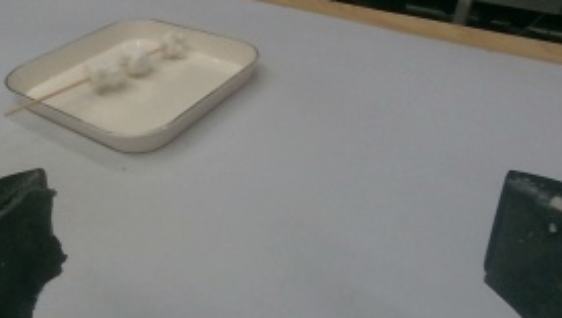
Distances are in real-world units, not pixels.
distance from point (411, 23) to point (548, 93) is roughly 16.9 centimetres
In this image, the depth of point (74, 64) is roughly 35.2 centimetres.
Along the camera's viewing axis, point (343, 222) is 23.1 centimetres out.
